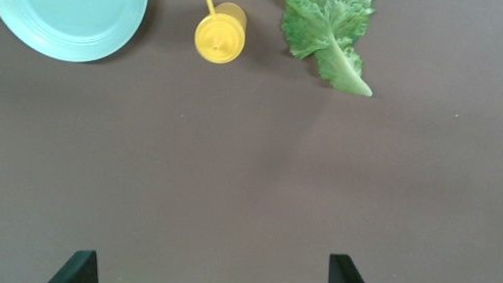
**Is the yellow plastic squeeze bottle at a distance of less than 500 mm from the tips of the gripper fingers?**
yes

